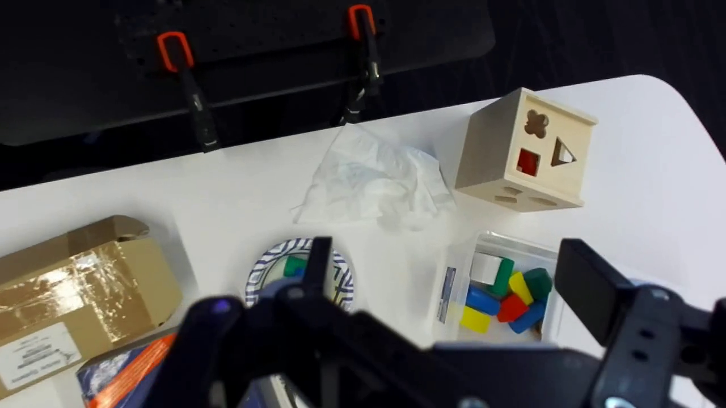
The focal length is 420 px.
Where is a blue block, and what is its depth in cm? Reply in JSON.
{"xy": [533, 315], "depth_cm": 72.1}
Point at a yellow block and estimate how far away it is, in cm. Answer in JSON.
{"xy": [518, 285], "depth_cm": 72.3}
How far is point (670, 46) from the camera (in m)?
2.006
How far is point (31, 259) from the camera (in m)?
0.495
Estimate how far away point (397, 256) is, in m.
0.680
